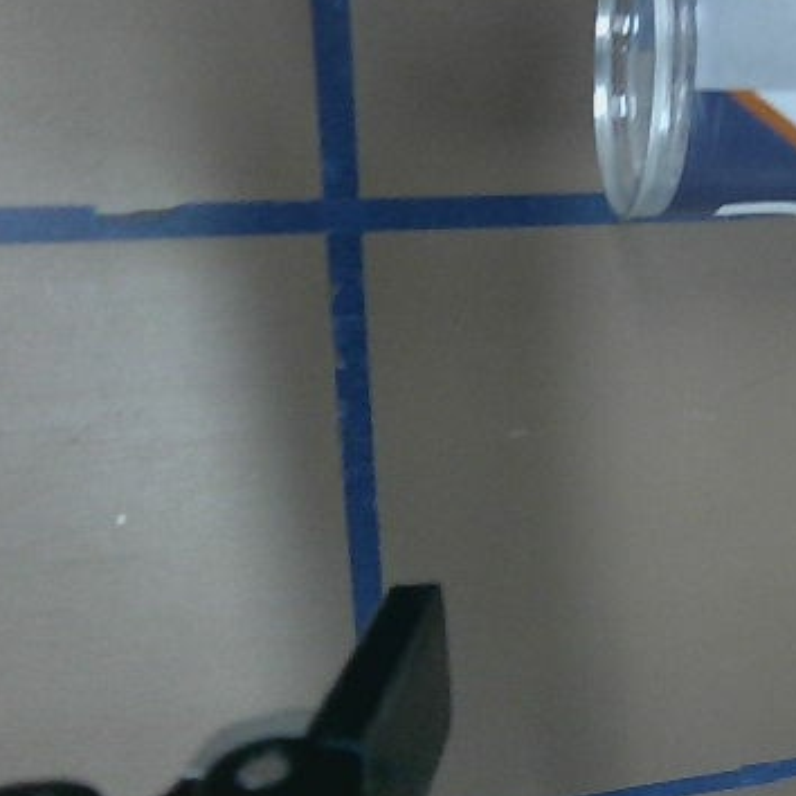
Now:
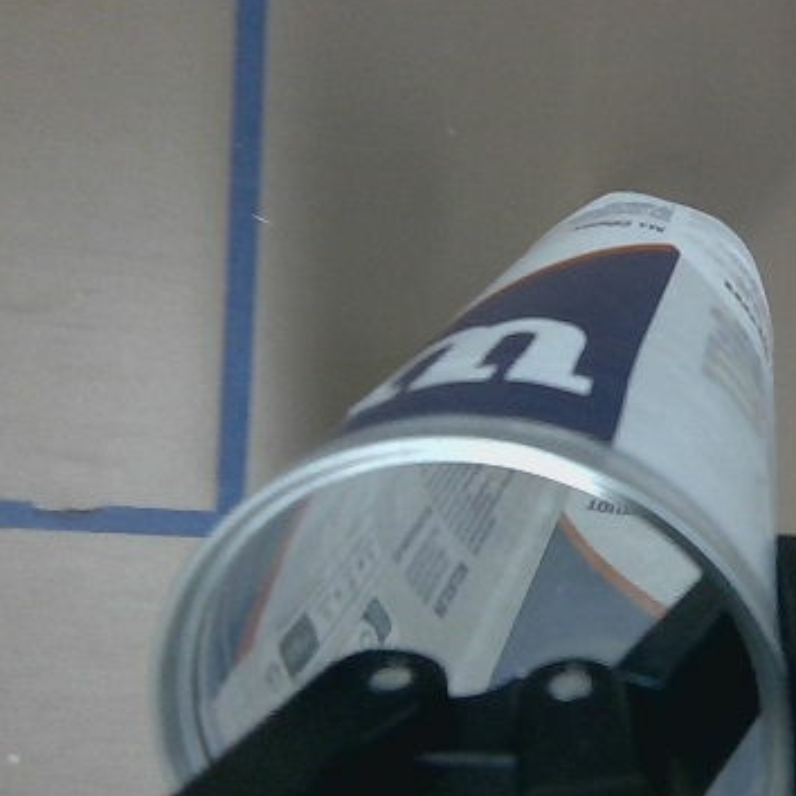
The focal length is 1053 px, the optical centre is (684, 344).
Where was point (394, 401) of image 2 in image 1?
moved
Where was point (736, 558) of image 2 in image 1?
moved
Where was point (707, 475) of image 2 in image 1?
moved
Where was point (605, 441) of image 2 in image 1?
moved
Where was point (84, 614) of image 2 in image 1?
[192, 344]
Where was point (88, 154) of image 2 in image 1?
out of view
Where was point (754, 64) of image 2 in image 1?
out of view
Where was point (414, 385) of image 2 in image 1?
moved
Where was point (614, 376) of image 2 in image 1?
moved
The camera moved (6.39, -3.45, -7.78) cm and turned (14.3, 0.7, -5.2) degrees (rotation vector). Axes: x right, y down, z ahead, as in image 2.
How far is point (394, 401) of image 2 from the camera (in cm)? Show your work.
Match in image 1: it moved, so can't triangulate
Depth ≈ 14.4 cm
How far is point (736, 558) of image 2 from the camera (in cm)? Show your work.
Match in image 1: it moved, so can't triangulate
Depth ≈ 13.5 cm
